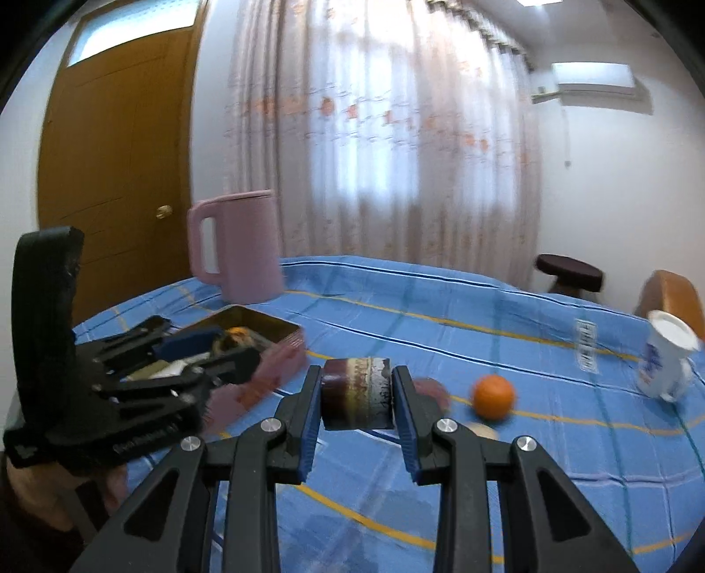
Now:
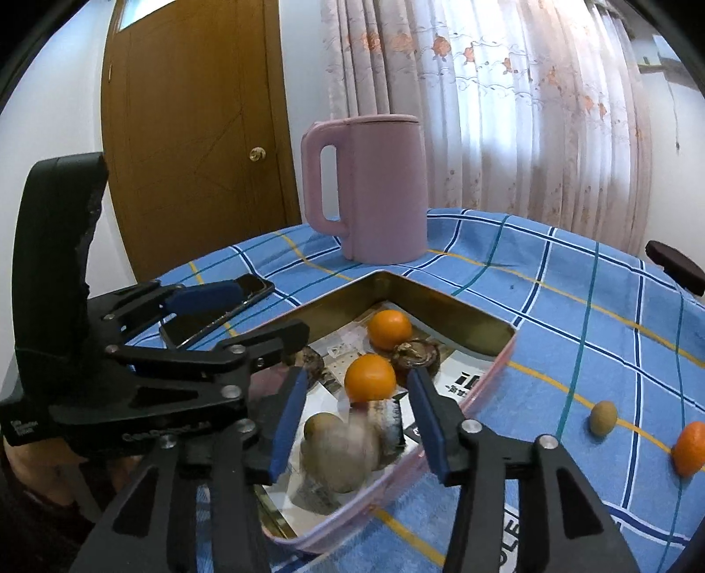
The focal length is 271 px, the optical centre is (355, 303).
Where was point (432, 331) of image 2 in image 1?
[266, 341]
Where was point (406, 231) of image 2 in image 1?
[262, 278]
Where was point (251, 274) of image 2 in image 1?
[157, 315]
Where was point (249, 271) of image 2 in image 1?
[155, 313]
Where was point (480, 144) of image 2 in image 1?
[357, 193]
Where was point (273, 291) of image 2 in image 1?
[171, 326]
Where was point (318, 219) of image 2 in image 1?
[202, 273]
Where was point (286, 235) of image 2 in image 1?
[180, 286]
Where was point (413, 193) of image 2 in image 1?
[266, 249]
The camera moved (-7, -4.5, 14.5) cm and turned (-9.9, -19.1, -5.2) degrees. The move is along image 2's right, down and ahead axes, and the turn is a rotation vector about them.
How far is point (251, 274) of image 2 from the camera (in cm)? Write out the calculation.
In image 1: (157, 315)
Lens distortion: too large to triangulate
Estimated depth ≈ 37.4 cm
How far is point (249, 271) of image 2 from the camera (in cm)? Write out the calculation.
In image 1: (155, 313)
Lens distortion: too large to triangulate
Estimated depth ≈ 38.6 cm
